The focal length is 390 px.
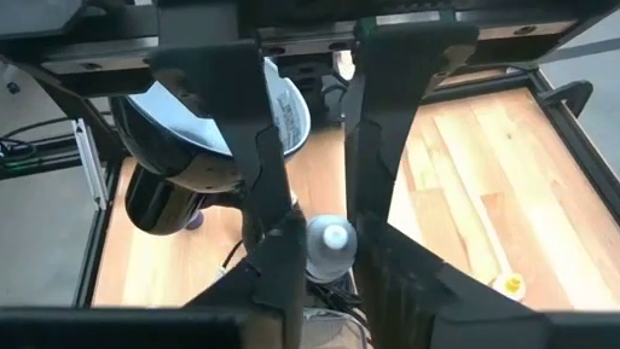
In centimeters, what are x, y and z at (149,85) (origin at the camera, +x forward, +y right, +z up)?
(15.4, -6.5, 3.6)

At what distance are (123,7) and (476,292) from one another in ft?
0.43

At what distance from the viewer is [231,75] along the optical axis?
0.385 ft

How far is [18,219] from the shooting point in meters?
1.79

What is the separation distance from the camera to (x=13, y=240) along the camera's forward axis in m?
1.72

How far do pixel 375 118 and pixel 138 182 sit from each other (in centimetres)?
21.4

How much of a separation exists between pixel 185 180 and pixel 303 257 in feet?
0.53

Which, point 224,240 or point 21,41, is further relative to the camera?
point 224,240

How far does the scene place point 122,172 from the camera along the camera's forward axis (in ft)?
2.26

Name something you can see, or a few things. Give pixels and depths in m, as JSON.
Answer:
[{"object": "bottle", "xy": [330, 248], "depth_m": 0.105}]

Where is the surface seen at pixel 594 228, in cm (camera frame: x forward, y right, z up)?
(50.9, 36.0, -6.9)

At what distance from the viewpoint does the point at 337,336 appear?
0.47 meters

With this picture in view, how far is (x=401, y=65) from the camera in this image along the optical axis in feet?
0.38

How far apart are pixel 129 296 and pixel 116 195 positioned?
197 millimetres

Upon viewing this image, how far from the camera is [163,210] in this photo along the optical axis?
28.5cm

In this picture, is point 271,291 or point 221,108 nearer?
point 271,291

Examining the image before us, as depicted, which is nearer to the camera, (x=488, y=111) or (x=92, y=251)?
(x=92, y=251)

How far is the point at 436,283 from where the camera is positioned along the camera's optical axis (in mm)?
69
